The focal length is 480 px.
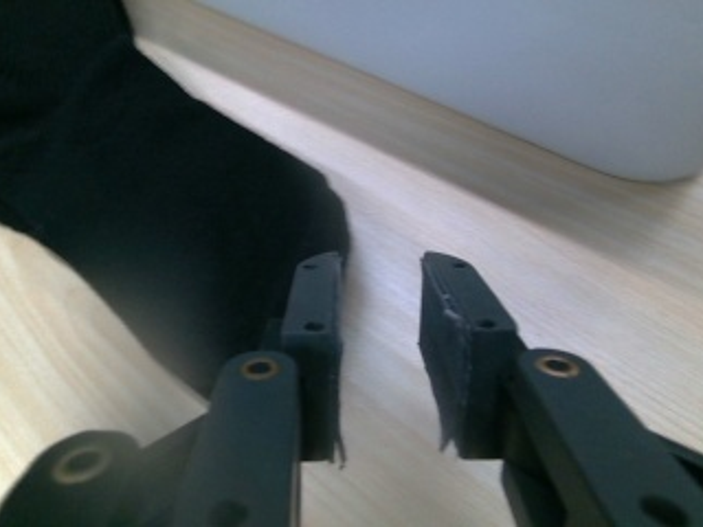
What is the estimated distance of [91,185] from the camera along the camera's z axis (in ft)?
0.62

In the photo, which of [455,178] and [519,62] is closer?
[519,62]

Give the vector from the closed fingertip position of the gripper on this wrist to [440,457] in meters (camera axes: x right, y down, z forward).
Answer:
(0.019, 0.049, 0.025)

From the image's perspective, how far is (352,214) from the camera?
0.17 metres

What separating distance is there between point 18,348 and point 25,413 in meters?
0.02

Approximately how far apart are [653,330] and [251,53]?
0.18 metres

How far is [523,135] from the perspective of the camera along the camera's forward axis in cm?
16.7

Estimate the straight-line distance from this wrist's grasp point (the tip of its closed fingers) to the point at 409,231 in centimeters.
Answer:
5.8

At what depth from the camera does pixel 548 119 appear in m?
0.15

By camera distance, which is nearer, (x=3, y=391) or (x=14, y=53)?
(x=3, y=391)

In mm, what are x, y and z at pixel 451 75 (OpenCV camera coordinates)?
(34, -63, 161)

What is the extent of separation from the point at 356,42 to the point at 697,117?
0.361 feet

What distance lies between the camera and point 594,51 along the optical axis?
123 mm

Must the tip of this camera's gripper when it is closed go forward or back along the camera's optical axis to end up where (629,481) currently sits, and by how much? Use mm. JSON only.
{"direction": "back", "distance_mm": 62}

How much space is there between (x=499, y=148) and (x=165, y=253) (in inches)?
5.00

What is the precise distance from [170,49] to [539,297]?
19.0 cm

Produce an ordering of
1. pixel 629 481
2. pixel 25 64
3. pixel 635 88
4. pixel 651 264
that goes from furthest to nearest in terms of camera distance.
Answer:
pixel 25 64 > pixel 651 264 > pixel 635 88 > pixel 629 481

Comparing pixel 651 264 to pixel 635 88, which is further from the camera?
pixel 651 264

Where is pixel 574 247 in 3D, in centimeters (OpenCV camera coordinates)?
(7.2, -0.5, 15.6)

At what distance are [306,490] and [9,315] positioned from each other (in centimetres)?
12.8

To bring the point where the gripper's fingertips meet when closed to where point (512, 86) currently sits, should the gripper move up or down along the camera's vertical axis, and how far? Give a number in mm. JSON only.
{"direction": "up", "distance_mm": 62}

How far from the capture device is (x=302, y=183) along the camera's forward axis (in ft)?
0.58

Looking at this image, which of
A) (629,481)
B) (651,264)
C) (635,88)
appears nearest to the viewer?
(629,481)

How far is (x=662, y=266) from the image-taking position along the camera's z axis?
0.15 metres

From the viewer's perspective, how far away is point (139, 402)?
0.15 m

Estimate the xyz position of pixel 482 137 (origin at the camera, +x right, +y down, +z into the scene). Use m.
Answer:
(0.048, -0.046, 0.176)

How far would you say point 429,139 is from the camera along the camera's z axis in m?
0.18
